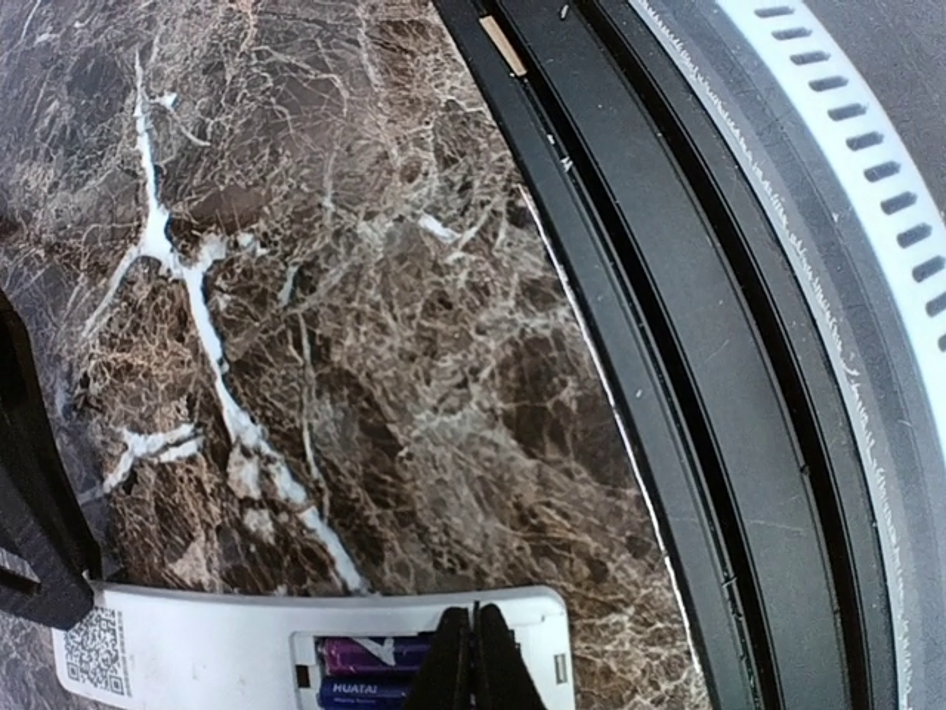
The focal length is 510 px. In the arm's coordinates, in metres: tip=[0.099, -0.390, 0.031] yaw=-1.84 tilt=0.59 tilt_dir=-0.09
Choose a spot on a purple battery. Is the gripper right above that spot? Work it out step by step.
Purple battery: pixel (346, 657)
Where the gripper would land: (472, 625)
Offset right in the image ≈ -0.027 m
Offset up in the image ≈ -0.010 m
Image right, in the arm's axes = (cos(yaw), sin(yaw)) = (cos(-1.84), sin(-1.84)) = (-0.266, -0.964)
Image up, in the arm's axes = (-sin(yaw), cos(yaw)) = (0.964, -0.266)
Move = offset right · image right + offset up · image up = -0.027 · (-0.266, -0.964) + (-0.010) · (0.964, -0.266) = (-0.002, 0.029) m
Goal = tip + move = (0.099, -0.390) + (-0.002, 0.029) = (0.097, -0.361) m
Distance to move = √((-0.002)² + 0.029²) = 0.029 m
Lined up (within 0.02 m)? 0.029 ≥ 0.02, so no
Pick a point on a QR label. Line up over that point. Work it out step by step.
QR label: pixel (96, 661)
Where the gripper would land: (472, 625)
Offset right in the image ≈ -0.107 m
Offset up in the image ≈ -0.029 m
Image right, in the arm's axes = (cos(yaw), sin(yaw)) = (cos(-1.84), sin(-1.84)) = (-0.266, -0.964)
Image up, in the arm's axes = (-sin(yaw), cos(yaw)) = (0.964, -0.266)
Move = offset right · image right + offset up · image up = -0.107 · (-0.266, -0.964) + (-0.029) · (0.964, -0.266) = (0.001, 0.111) m
Goal = tip + move = (0.099, -0.390) + (0.001, 0.111) = (0.100, -0.279) m
Distance to move = √(0.001² + 0.111²) = 0.111 m
Lined up to begin with (within 0.02 m)? 0.111 ≥ 0.02, so no
